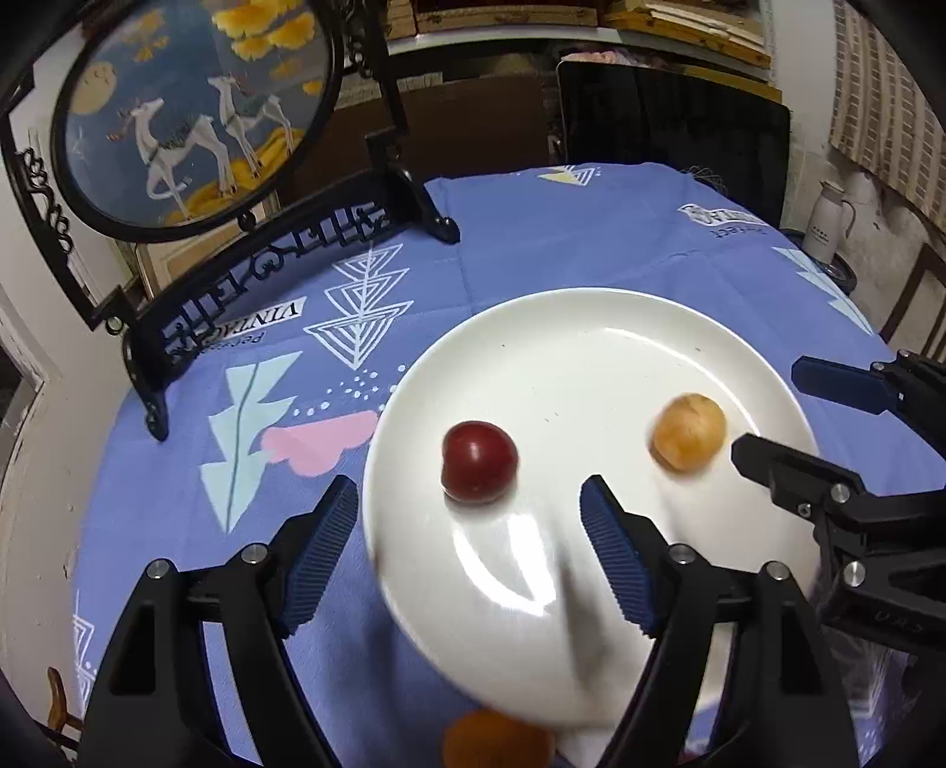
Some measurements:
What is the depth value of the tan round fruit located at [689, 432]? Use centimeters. 15.9cm
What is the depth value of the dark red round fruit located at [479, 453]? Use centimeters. 16.3cm
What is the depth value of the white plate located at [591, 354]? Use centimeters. 23.3cm
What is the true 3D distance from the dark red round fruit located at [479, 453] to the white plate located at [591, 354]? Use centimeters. 11.7cm
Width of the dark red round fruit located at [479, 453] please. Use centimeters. 3.6cm
